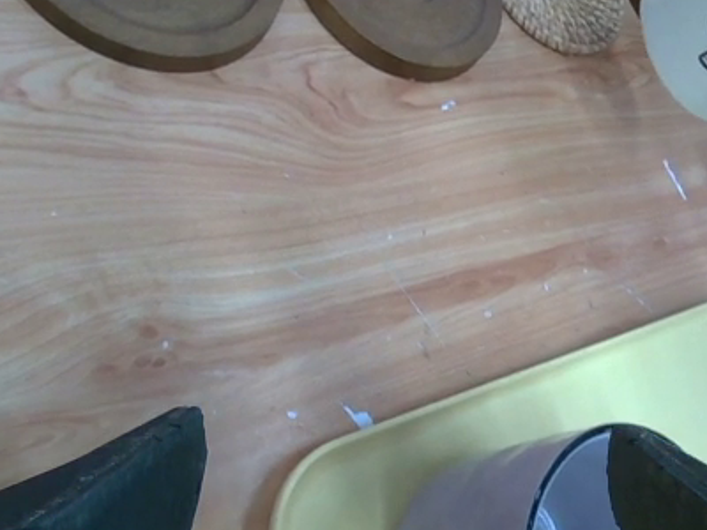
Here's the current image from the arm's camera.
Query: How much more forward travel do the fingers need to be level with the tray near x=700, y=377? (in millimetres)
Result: 145 millimetres or so.
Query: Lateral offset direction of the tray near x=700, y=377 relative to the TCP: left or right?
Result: The answer is right.
